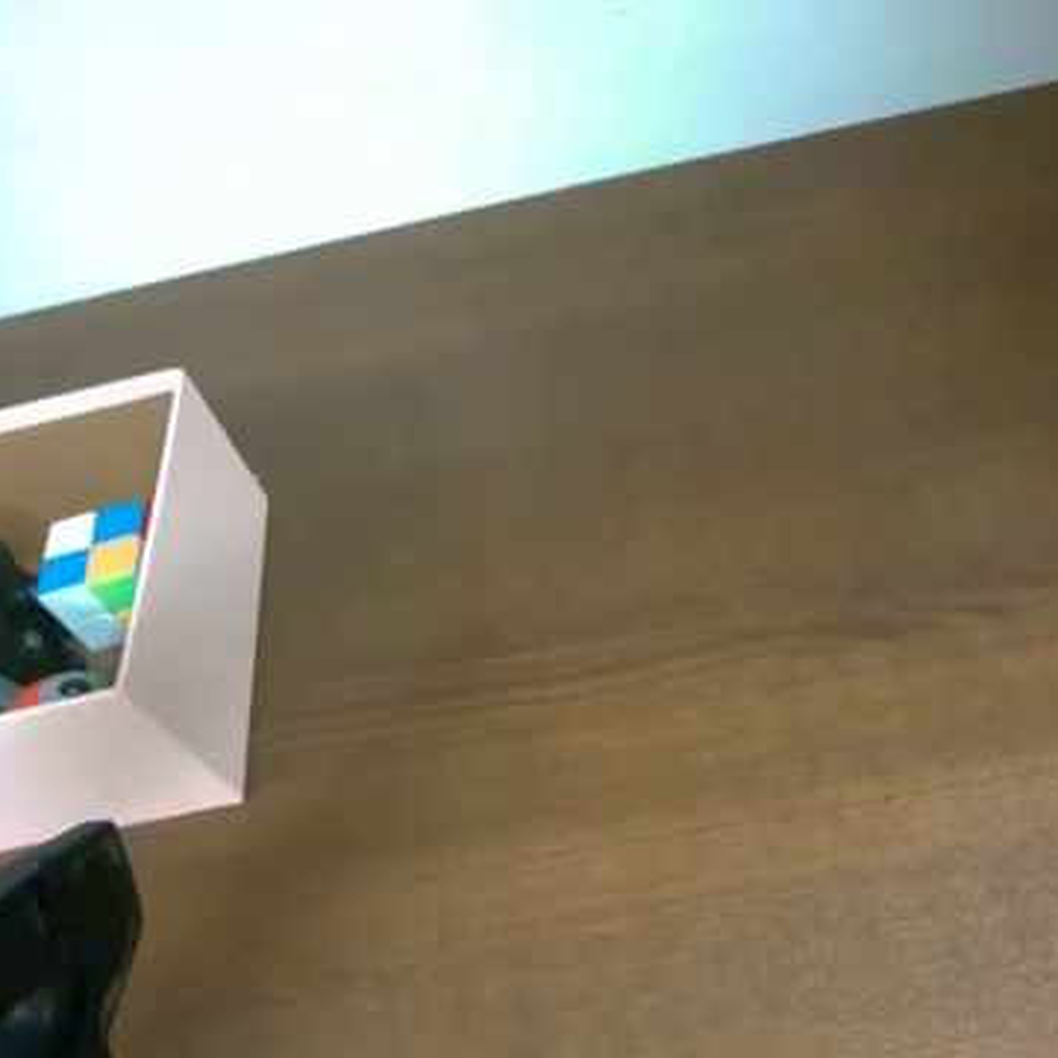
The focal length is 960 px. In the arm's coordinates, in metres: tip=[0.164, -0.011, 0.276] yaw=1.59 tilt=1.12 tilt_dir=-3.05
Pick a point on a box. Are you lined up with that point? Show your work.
Box: pixel (121, 753)
Spot straight below the gripper: below the picture
Gap right in the picture: about -0.228 m
Gap up in the picture: about 0.136 m
Picture right, in the arm's axes = (cos(yaw), sin(yaw)) = (cos(1.59), sin(1.59)) = (-0.019, 1.000)
Picture up, in the arm's axes = (-sin(yaw), cos(yaw)) = (-1.000, -0.019)
Move = gap right * picture right + gap up * picture up = -0.228 * (-0.019, 1.000) + 0.136 * (-1.000, -0.019) = (-0.132, -0.231) m
New position = tip + move = (0.164, -0.011) + (-0.132, -0.231) = (0.032, -0.242) m
Length of the move = sqrt((-0.132)^2 + (-0.231)^2) = 0.266 m
Lined up (within 0.02 m)? 0.266 >= 0.02, so no
